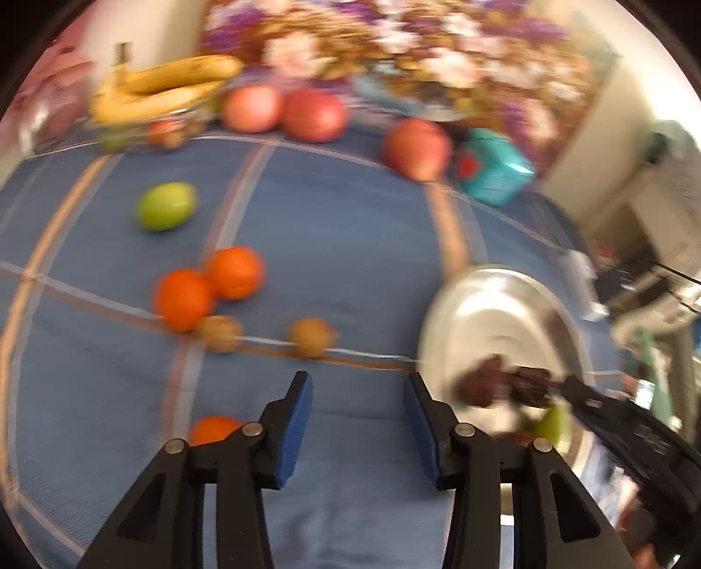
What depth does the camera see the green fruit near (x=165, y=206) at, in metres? 0.162 m
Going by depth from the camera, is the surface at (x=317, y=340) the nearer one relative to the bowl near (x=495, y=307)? Yes
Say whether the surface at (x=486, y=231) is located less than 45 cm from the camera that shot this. Yes
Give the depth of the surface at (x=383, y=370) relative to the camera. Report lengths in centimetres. 18.7 cm
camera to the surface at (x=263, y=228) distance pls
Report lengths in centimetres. 20.7 cm
